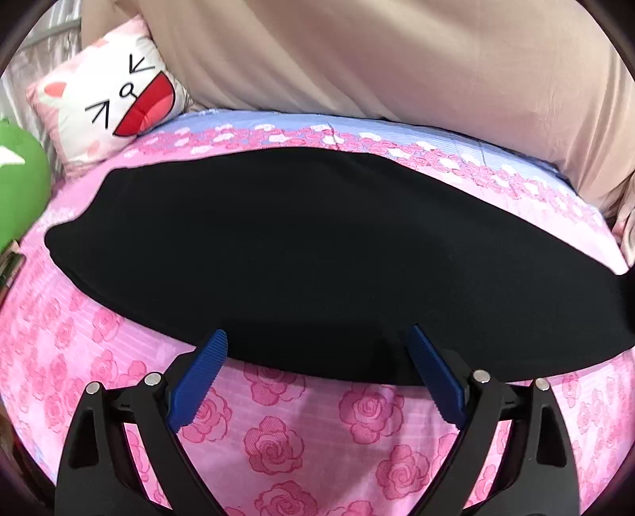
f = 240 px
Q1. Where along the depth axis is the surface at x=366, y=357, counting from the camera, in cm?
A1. 12.3cm

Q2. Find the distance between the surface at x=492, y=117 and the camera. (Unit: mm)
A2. 305mm

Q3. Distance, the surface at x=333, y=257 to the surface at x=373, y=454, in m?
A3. 0.123m

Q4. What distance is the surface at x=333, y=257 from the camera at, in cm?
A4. 16.0cm

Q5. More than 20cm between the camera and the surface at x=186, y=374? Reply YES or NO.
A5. NO

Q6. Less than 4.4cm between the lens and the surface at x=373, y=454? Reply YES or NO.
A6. NO

